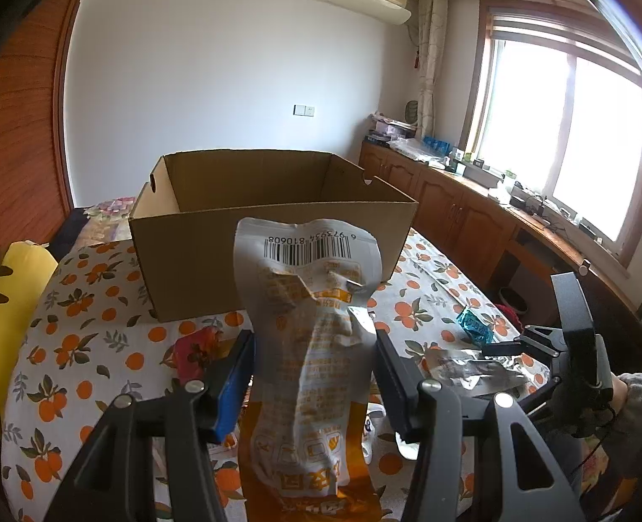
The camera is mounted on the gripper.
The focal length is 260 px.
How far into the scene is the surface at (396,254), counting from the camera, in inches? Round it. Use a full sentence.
Seen from the camera, the surface at (396,254) lies at a depth of 13 in.
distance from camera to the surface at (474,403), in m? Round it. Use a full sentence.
From the viewpoint of this photo, the surface at (474,403) is 0.07 m away.
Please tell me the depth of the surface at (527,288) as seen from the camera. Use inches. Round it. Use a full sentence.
From the viewpoint of this photo, the surface at (527,288) is 51 in away.
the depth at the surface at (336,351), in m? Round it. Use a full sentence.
The depth of the surface at (336,351) is 0.10 m.
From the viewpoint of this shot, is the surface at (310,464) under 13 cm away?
Yes.
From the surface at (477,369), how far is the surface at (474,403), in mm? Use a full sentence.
The straight-line distance between the surface at (477,369) and the surface at (474,403) is 213 mm.
